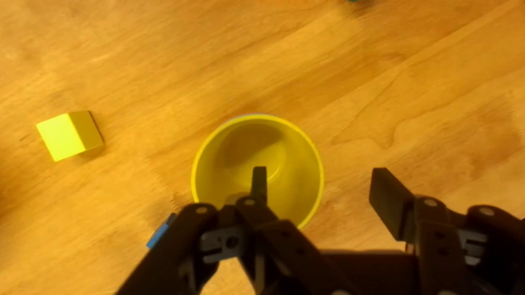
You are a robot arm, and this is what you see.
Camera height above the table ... 294 mm
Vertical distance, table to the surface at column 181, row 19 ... 0 mm
